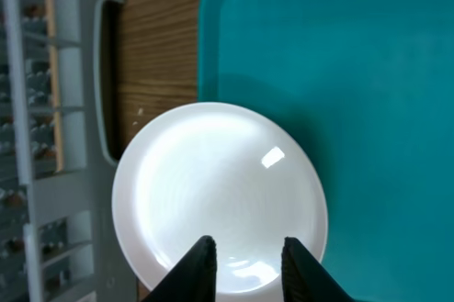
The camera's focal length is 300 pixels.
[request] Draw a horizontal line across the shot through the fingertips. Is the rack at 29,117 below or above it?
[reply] above
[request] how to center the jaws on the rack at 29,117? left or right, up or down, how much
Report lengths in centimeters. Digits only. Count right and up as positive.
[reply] -15.6, 0.0
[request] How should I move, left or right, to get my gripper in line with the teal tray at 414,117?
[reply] right
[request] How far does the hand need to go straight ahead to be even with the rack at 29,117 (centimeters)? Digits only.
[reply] 12.6
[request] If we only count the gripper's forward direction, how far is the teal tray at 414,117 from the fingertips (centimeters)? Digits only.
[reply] 14.7
